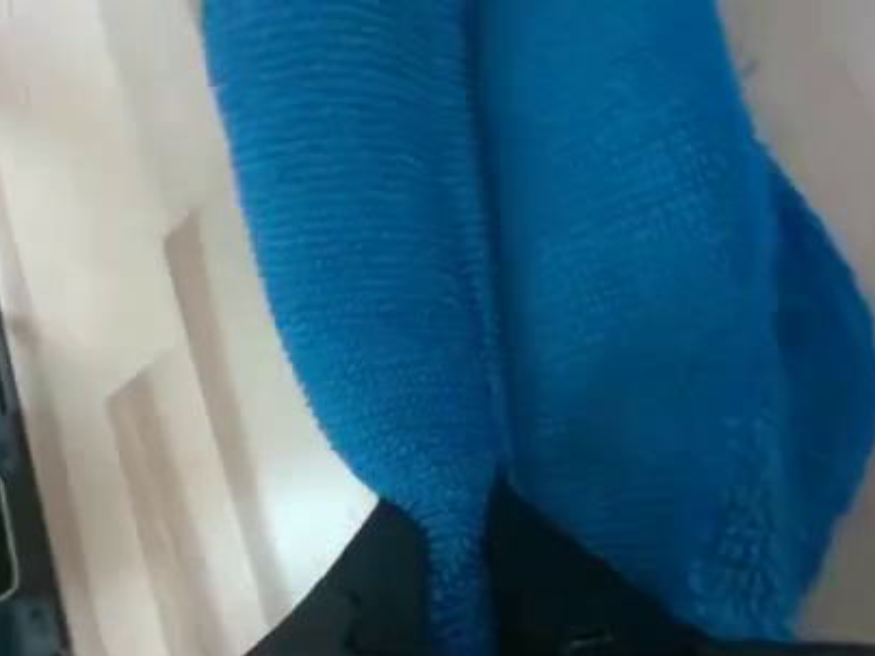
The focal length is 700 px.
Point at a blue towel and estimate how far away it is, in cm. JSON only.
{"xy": [570, 310], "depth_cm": 9.7}
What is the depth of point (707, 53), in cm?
8.6
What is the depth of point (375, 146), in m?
0.10
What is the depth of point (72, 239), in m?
0.20
